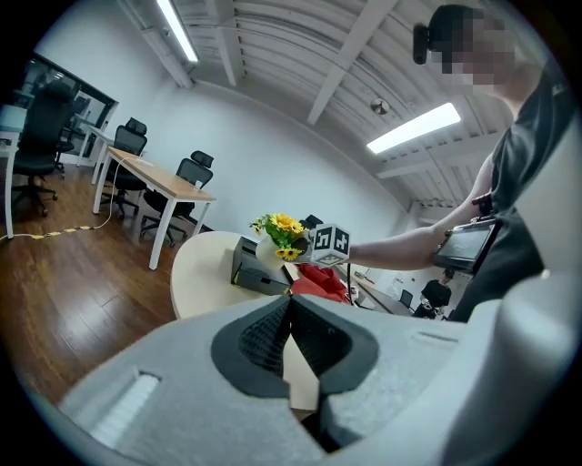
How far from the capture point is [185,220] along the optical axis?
2.210 m

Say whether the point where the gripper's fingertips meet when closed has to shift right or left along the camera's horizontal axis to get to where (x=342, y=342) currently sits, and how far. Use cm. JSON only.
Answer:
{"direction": "right", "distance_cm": 1.9}

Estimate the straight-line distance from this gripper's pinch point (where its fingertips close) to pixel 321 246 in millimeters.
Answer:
199

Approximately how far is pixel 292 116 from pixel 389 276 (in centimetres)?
382.2

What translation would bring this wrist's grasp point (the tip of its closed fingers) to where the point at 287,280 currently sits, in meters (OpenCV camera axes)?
(-0.020, 0.124, 0.364)

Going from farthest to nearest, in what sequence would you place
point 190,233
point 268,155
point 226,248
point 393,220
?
1. point 393,220
2. point 268,155
3. point 190,233
4. point 226,248

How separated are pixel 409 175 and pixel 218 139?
3.666 meters

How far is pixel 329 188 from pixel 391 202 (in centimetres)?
151.0

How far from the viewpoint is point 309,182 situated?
239.0 cm

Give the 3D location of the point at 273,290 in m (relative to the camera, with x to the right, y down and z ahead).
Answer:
(-0.059, 0.199, 0.434)

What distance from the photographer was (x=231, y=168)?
86.76 inches

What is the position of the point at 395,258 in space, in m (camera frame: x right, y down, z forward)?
(0.242, 0.065, 0.274)

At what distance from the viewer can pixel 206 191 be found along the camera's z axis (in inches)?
87.46

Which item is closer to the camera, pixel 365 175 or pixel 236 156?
pixel 236 156

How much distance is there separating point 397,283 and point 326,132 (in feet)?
12.630

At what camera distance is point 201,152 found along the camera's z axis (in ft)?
5.205

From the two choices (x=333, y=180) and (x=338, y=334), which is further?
(x=333, y=180)

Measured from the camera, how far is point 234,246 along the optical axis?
25.02 inches

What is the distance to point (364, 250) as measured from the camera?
308 mm

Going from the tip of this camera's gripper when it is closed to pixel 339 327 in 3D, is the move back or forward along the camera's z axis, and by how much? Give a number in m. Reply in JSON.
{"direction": "back", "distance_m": 0.047}

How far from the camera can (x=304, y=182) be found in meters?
2.381

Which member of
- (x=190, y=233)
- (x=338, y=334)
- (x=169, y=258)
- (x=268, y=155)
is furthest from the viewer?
(x=268, y=155)

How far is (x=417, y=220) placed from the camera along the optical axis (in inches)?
99.13

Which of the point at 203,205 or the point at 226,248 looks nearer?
the point at 226,248

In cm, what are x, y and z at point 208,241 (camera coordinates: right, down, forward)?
(-34.7, 4.5, 52.9)

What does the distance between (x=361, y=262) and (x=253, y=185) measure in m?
2.333

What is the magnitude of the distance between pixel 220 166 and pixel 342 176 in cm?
224.5
